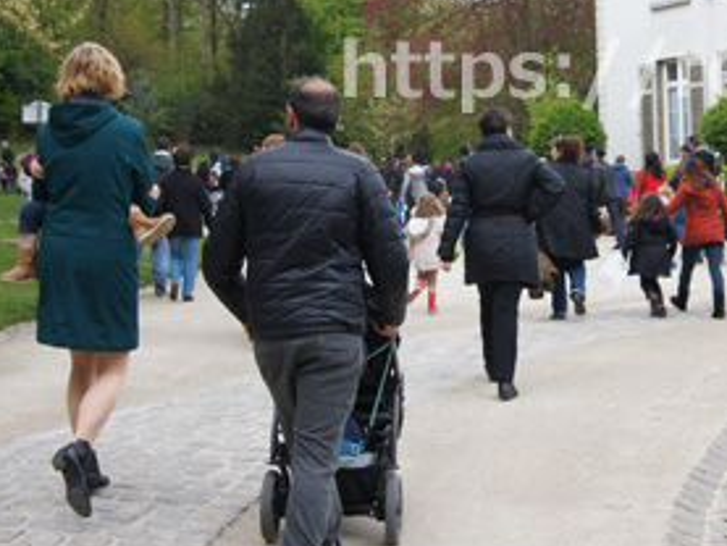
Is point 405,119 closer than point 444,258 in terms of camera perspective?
No

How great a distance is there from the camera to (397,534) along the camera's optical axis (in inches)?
206

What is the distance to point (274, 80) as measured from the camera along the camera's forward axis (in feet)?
168

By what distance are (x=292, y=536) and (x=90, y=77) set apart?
2.44 metres

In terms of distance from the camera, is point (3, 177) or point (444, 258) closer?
point (444, 258)

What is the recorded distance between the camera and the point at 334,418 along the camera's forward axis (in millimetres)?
4466

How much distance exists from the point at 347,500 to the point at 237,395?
348cm

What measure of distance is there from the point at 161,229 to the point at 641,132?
2629 centimetres

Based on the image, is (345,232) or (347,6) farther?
(347,6)

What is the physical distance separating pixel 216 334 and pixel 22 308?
8.30 feet

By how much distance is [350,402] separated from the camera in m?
4.53

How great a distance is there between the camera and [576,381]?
8828 millimetres

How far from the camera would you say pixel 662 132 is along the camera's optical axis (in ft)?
98.0

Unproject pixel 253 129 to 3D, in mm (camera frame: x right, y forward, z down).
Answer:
(-4868, 51618, -6357)

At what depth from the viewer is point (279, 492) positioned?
521cm

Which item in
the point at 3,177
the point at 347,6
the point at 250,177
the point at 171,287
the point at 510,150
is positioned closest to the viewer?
the point at 250,177

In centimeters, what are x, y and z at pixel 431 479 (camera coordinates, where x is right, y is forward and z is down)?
(37, 631, 108)

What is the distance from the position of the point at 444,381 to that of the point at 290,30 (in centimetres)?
4469

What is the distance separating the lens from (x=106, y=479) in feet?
19.3

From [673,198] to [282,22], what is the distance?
1641 inches

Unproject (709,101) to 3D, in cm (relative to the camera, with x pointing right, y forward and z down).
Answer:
(858, 2837, -425)

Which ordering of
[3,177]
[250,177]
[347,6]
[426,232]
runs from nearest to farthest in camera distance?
[250,177]
[426,232]
[3,177]
[347,6]

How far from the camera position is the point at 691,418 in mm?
7582
